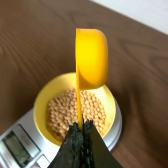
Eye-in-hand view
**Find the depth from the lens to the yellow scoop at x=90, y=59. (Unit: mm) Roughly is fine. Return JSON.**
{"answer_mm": 116}

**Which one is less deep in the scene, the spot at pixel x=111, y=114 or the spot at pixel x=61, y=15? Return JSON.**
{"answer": "spot at pixel x=111, y=114"}

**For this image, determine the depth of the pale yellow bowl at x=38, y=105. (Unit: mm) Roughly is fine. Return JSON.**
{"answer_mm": 226}

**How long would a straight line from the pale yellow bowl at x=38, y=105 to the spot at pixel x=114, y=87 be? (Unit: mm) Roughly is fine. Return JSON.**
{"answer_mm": 173}

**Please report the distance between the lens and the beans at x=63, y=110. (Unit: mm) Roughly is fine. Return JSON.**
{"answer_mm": 250}

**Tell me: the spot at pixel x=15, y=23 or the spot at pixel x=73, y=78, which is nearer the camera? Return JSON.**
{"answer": "spot at pixel x=73, y=78"}

